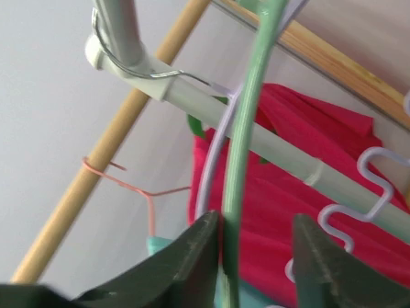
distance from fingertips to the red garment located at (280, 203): 35.7 centimetres
